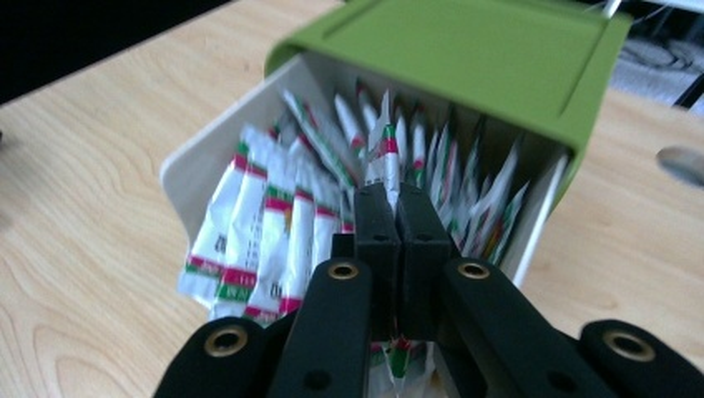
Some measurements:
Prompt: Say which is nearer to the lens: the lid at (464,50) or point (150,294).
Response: lid at (464,50)

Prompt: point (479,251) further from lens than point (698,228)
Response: No

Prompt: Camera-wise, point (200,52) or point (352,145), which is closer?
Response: point (352,145)

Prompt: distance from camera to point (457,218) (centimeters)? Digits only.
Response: 15.7

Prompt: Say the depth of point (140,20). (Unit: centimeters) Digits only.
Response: 70.6

